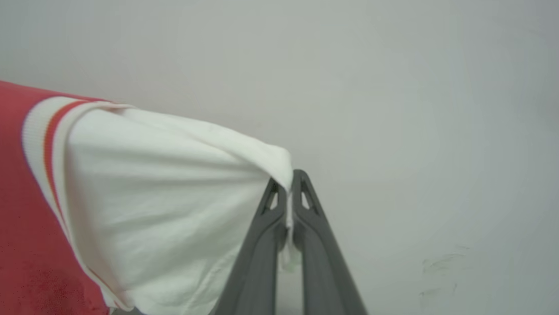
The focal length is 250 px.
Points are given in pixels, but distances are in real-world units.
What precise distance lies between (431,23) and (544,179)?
0.369 meters

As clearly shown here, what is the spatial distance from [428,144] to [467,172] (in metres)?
0.099

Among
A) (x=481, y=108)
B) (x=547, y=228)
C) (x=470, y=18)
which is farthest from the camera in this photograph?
(x=547, y=228)

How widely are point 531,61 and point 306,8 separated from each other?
1.148ft

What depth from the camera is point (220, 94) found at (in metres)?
0.374

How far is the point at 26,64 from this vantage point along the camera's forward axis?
0.356 m

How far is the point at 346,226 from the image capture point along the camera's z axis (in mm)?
470

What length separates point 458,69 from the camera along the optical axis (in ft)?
1.175

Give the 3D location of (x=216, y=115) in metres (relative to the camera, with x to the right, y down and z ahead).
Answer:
(-0.096, -0.065, 0.385)

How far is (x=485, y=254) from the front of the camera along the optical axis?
49.9 cm

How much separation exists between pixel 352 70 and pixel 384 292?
488mm

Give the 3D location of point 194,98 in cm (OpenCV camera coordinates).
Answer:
(-12.7, -8.8, 37.6)

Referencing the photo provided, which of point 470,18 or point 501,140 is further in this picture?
point 501,140

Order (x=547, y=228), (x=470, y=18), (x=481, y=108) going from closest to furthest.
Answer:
(x=470, y=18) → (x=481, y=108) → (x=547, y=228)

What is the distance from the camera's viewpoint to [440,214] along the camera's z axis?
1.504ft

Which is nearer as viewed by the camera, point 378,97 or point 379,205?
point 378,97

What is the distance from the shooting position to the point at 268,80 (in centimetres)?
36.8

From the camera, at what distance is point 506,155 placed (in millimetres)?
408

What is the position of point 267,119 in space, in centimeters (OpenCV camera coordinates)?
(-1.9, -6.0, 38.8)

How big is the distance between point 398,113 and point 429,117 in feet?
0.169

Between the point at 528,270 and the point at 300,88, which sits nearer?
the point at 300,88

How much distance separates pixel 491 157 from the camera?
41.0 centimetres

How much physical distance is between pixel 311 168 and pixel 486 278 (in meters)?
0.491
